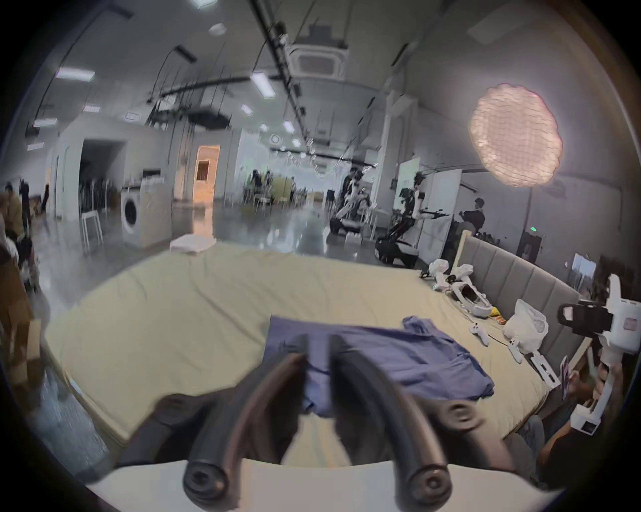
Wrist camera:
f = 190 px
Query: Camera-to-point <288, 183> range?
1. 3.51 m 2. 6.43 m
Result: 2.
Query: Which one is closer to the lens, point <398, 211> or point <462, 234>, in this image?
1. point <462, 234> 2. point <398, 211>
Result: 1.
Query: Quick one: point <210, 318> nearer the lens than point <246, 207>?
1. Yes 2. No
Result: 1.
